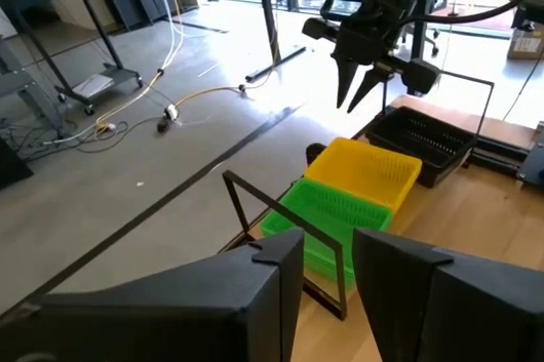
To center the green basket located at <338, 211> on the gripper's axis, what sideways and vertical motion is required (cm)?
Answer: 5.2 cm to the right, 16.3 cm down.
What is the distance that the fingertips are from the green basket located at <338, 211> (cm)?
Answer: Roughly 42.9 cm.
